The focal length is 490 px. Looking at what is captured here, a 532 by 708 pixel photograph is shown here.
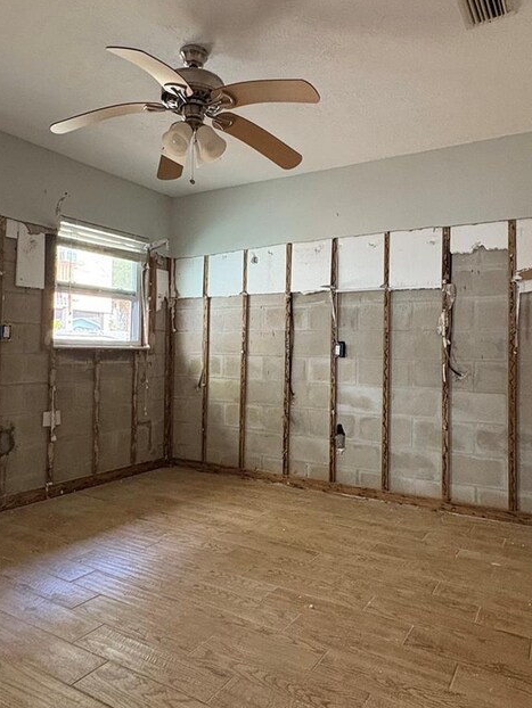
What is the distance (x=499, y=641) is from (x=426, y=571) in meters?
0.68

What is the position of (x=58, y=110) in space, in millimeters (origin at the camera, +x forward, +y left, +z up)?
(3446, 1466, 1724)

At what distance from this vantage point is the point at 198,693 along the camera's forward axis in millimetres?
1824

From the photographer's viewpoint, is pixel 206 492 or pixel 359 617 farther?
pixel 206 492

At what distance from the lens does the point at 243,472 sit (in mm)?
4990

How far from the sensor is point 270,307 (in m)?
4.85

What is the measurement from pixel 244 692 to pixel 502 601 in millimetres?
1446

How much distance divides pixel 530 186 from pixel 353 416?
2.31 meters

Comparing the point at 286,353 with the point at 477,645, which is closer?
the point at 477,645

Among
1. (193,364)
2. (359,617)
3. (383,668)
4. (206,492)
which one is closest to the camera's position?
(383,668)

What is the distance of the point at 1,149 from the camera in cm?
381

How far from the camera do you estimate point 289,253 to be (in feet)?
15.5

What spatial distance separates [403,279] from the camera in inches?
165

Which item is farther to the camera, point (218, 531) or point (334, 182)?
point (334, 182)

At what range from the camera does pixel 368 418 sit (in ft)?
14.3

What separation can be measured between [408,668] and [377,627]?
0.95 feet

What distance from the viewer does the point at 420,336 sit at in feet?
13.5

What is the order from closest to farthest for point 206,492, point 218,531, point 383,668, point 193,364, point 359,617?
point 383,668
point 359,617
point 218,531
point 206,492
point 193,364

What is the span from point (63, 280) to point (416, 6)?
338 cm

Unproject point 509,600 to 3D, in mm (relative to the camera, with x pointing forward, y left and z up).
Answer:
(2540, -1233, -1243)

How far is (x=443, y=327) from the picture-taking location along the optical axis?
4.00 metres

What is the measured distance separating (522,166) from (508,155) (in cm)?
14

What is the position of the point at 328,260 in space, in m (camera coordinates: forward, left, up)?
(4.54, -0.58, 0.87)
